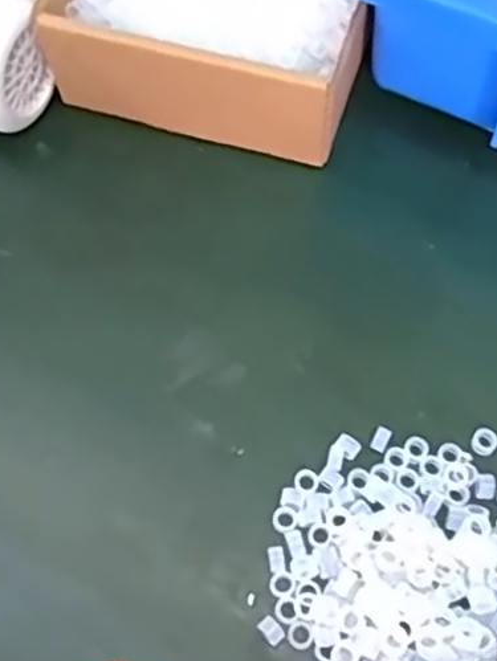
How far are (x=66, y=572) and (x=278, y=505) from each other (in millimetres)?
78

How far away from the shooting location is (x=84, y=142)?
0.377 metres

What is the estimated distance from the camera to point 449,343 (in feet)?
1.059

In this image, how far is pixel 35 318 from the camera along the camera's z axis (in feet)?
1.106

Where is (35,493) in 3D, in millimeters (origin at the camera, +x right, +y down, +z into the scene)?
(-79, 60, 305)

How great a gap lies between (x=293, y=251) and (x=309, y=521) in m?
0.116

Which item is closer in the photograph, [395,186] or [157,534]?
[157,534]

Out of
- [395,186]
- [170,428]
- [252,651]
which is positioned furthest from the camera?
[395,186]

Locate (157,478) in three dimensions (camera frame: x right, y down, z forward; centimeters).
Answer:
(-3.4, 5.5, 30.3)

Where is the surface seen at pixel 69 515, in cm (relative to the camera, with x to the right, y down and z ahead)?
(-6.5, 6.7, 30.0)

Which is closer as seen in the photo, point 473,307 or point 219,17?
point 473,307

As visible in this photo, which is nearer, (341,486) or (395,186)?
(341,486)

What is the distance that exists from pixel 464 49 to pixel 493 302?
4.06 inches

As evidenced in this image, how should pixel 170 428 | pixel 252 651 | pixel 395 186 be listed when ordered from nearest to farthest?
1. pixel 252 651
2. pixel 170 428
3. pixel 395 186

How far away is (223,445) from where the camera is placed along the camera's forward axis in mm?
308

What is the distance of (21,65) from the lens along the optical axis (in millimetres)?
350

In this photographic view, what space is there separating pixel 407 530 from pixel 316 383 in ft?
0.218

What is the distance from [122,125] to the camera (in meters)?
0.377

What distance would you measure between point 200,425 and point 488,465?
0.352 ft

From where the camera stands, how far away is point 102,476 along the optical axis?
0.307 metres

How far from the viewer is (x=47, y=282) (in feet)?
1.132

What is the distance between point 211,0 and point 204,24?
13mm

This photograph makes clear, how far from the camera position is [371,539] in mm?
281
